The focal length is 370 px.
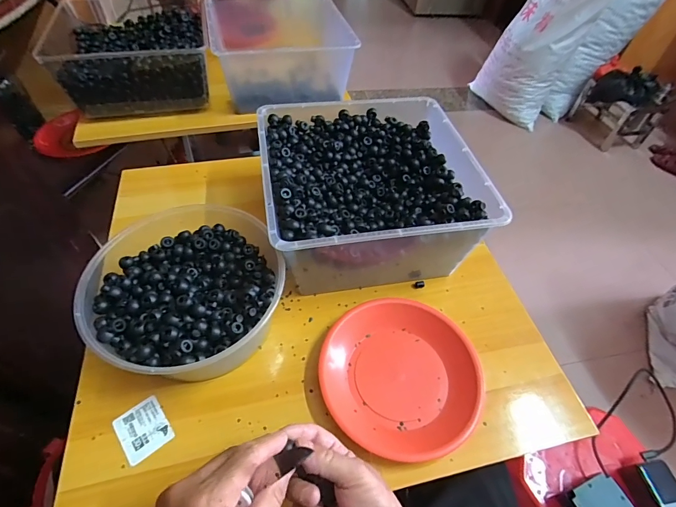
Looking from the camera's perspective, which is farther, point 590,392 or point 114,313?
point 590,392

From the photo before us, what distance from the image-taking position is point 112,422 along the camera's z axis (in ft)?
1.379

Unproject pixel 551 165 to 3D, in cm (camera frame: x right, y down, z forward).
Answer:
(87.4, -36.1, 149.6)

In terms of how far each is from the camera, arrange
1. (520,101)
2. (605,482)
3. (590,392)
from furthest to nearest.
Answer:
(520,101)
(590,392)
(605,482)

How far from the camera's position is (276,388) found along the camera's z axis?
45.1 cm

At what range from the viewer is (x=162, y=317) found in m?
0.409

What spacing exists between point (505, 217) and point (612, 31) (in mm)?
1299

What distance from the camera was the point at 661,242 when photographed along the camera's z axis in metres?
1.188

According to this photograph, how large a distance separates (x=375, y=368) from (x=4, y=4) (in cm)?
121.6

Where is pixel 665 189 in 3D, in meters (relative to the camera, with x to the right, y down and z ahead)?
(1.142, -0.225, 1.276)

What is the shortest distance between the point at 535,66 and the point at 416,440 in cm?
147.8

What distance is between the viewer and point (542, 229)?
1518mm

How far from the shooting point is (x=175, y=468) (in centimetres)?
39.6

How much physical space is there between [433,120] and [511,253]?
3.822 feet

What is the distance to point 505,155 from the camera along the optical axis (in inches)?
61.78

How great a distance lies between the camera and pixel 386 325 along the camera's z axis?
1.643ft

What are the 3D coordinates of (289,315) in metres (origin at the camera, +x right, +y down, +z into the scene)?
(-0.068, 0.087, 0.512)

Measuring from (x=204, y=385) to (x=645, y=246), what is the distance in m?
1.434

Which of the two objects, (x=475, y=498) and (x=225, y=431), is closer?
(x=225, y=431)

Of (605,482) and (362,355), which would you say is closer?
(362,355)

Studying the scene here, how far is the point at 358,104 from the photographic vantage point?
23.35 inches

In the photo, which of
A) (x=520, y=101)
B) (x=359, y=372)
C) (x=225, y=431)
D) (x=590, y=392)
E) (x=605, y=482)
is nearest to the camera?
(x=225, y=431)

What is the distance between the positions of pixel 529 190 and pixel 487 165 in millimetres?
210
